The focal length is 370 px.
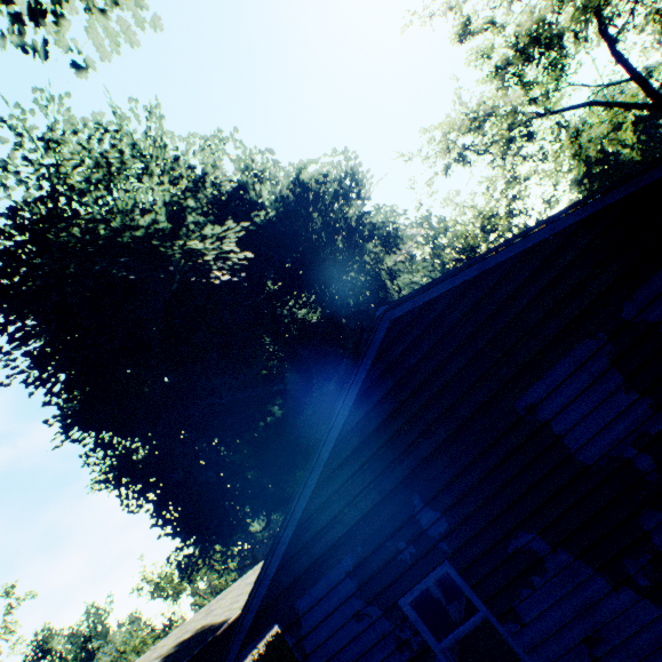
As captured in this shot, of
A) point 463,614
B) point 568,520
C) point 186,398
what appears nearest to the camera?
point 568,520

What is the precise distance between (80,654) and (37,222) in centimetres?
10638

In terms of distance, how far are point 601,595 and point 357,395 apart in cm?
398

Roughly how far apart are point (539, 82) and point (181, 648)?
147ft

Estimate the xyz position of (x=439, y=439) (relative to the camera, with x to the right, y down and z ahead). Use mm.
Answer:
(1662, 1657, 5526)

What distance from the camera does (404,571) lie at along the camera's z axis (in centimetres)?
550

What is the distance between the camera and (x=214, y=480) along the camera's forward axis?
20333 millimetres

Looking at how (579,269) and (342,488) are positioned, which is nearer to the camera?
(579,269)

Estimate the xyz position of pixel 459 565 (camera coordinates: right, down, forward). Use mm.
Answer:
(1854, 3384, 5210)

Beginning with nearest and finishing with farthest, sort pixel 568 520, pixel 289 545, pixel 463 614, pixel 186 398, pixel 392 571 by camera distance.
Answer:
pixel 568 520 → pixel 392 571 → pixel 289 545 → pixel 463 614 → pixel 186 398

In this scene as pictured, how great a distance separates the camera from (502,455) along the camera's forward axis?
16.9ft

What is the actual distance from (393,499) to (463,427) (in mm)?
1585

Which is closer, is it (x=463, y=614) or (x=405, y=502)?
(x=405, y=502)

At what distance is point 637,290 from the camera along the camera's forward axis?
474cm

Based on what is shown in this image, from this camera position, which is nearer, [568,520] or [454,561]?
[568,520]

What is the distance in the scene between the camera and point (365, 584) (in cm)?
571

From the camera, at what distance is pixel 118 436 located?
19187 mm

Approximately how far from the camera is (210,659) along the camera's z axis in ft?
82.1

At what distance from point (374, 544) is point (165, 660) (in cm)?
2831

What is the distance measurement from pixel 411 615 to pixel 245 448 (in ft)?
57.7

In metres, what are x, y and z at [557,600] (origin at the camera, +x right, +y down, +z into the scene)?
(2.97, 3.53, 4.69)

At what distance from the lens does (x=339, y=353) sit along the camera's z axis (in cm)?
2661

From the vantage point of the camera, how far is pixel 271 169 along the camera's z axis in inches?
790
